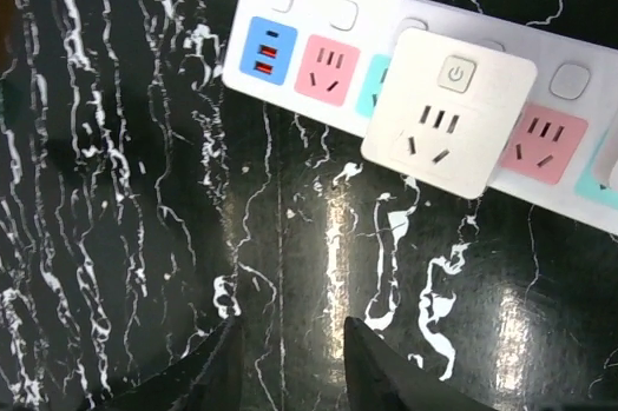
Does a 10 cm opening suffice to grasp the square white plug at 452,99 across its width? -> yes
